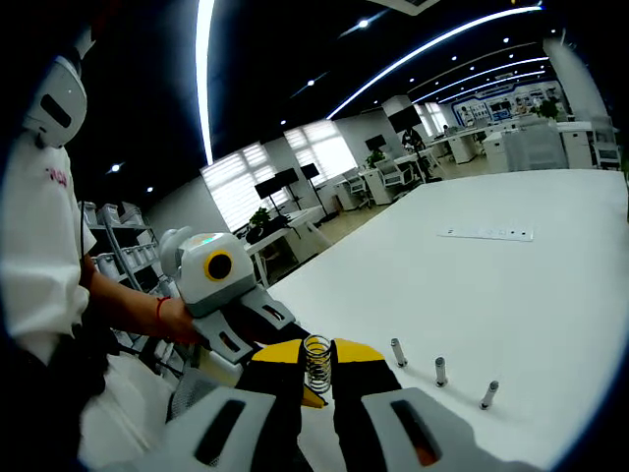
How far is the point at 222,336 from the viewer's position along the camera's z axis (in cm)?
15.4

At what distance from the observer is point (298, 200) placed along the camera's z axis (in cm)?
495.4

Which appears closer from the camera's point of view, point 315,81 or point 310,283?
point 310,283

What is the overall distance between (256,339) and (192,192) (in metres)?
4.900

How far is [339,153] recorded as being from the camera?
5399 mm

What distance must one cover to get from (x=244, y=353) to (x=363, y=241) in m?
0.699

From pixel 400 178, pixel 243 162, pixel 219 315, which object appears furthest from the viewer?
pixel 243 162

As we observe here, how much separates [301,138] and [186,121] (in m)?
3.177

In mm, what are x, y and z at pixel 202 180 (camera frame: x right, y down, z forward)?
(-2661, -1459, 4089)

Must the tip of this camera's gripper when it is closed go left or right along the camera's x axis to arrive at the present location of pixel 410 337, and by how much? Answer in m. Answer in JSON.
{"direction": "right", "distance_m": 0.150}

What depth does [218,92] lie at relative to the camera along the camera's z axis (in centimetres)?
227.9

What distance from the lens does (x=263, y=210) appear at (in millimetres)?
3187

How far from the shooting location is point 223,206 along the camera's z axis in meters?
4.311

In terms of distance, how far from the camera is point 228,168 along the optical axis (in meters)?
4.307

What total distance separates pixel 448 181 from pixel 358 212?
3537mm

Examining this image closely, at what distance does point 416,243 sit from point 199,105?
2.617 metres

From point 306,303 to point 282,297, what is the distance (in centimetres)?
13.9

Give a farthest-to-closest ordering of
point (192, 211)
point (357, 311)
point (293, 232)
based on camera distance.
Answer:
1. point (192, 211)
2. point (293, 232)
3. point (357, 311)

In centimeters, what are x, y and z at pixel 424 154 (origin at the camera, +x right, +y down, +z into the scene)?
(206.2, -173.7, 340.6)

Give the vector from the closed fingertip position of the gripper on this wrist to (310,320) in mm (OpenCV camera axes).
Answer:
(-25, 126, 361)

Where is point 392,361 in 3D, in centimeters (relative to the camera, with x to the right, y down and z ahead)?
(11.6, 18.4, 27.3)

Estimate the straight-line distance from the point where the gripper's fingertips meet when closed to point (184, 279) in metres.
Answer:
0.122

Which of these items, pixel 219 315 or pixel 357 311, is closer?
pixel 219 315

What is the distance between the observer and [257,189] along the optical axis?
169.42 inches

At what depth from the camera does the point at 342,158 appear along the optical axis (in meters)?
5.441

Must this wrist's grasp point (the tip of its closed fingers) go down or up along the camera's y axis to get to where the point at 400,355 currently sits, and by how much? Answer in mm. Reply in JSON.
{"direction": "down", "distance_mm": 97}

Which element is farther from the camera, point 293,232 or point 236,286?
point 293,232
